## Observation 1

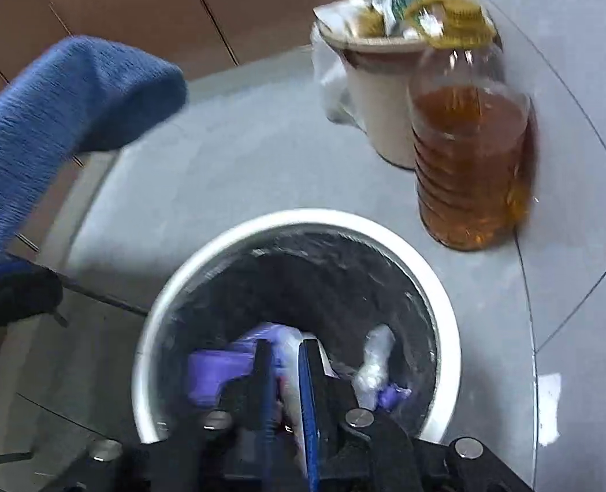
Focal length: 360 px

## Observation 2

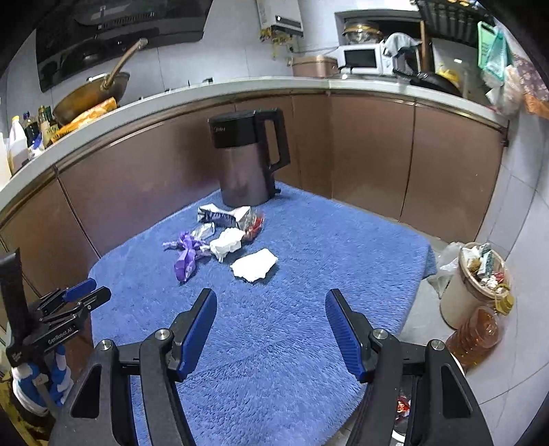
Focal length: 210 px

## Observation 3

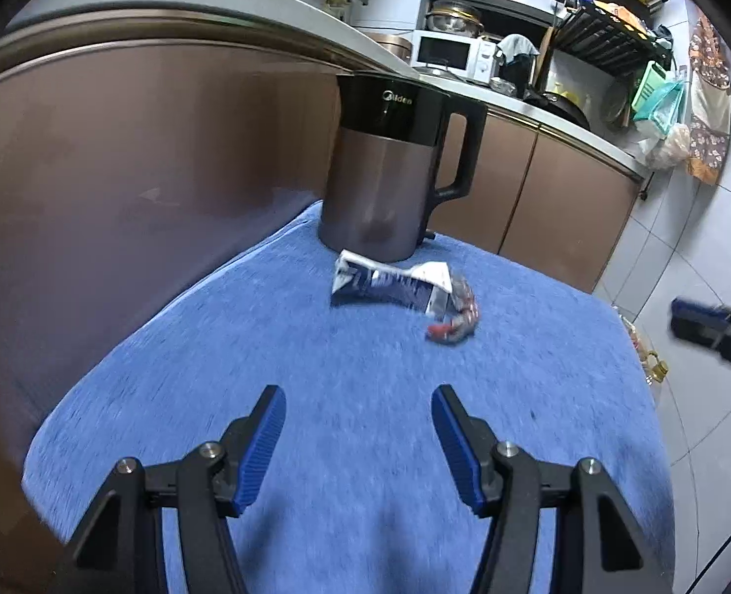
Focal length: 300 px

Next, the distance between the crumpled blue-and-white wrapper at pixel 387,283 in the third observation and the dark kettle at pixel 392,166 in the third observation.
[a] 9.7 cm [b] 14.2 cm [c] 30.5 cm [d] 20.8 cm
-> [b] 14.2 cm
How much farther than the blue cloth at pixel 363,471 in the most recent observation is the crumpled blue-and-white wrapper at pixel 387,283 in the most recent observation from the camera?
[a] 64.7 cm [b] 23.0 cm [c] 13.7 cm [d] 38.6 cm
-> [c] 13.7 cm
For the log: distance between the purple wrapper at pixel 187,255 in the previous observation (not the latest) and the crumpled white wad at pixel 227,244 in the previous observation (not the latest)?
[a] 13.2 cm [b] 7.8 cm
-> [b] 7.8 cm
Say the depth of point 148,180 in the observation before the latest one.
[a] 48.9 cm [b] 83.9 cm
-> [a] 48.9 cm
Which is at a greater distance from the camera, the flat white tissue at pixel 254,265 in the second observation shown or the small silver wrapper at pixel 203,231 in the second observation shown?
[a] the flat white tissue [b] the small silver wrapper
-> [b] the small silver wrapper
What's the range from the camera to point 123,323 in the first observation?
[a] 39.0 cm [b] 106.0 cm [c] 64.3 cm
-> [c] 64.3 cm
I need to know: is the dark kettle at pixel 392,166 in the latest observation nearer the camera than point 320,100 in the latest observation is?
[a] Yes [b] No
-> [a] Yes
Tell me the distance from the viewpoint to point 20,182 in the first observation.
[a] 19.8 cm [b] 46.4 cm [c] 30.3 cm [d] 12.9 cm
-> [a] 19.8 cm
